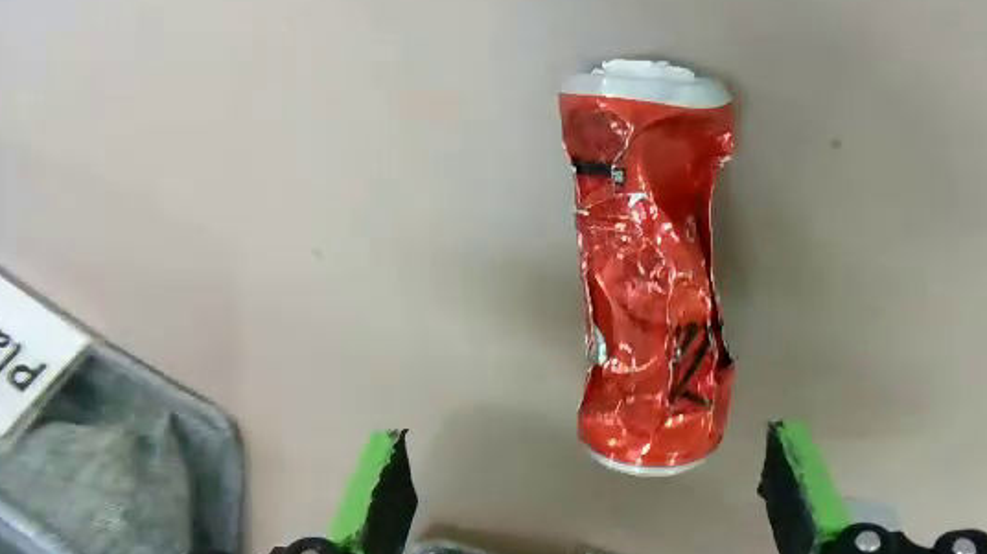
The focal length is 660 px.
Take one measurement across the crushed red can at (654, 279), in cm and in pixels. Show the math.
Physical size ~ 12.8 cm
Endpoints: (644, 61), (663, 473)
Size in the image = sqrt((663 - 644)**2 + (473 - 61)**2) = 412 px
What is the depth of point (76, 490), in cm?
20.1
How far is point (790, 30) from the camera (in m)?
0.207
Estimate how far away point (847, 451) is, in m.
0.249
